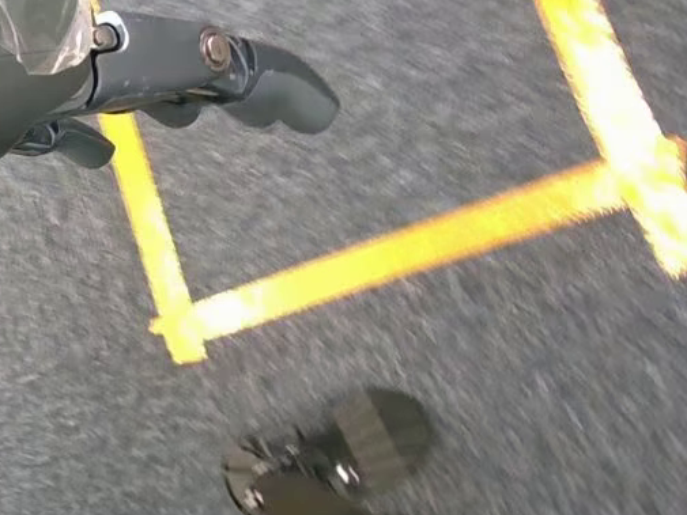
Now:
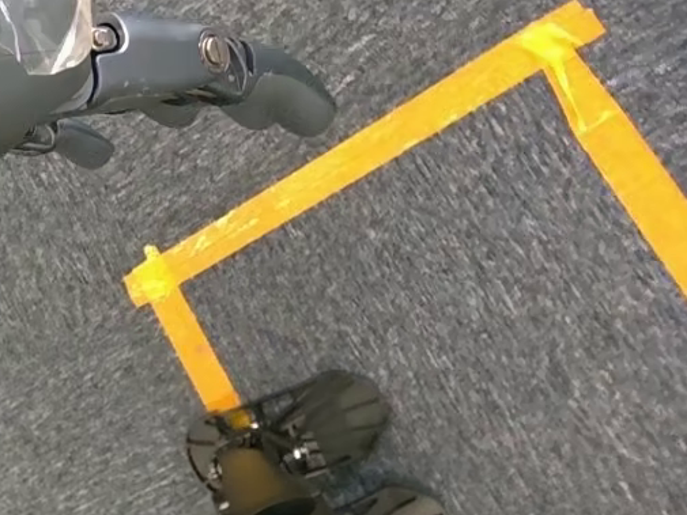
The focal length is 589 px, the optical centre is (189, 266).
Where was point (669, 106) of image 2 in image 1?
out of view
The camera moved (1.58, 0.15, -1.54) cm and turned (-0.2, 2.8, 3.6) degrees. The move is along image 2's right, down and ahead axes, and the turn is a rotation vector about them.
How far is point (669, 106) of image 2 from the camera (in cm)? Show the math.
In image 1: out of view, so can't triangulate
Estimated depth ~ 17.6 cm
